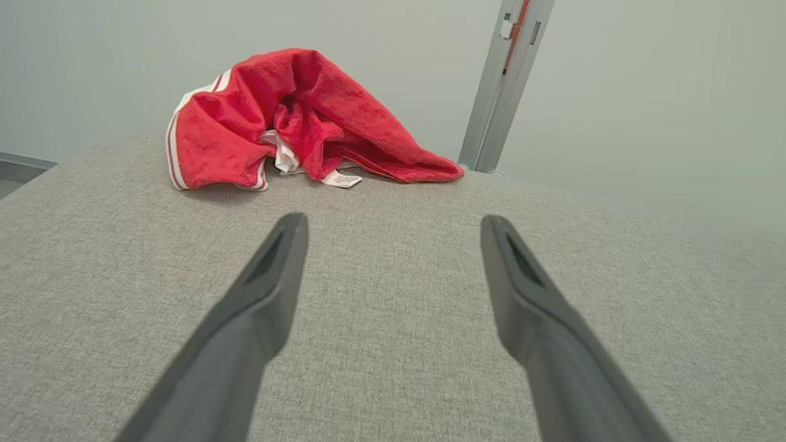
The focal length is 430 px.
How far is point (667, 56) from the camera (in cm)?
67.0
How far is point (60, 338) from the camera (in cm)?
21.7
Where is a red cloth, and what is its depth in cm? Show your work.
Pixel: (284, 91)
Endpoints: (310, 50), (315, 179)
Apparent span = √((315 - 310)² + (179 - 50)²) = 129 px
True span ≈ 10.8 cm
Depth = focal length × true span / apparent span = 430 × 10.8 / 129 = 36.0 cm
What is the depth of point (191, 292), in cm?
25.3
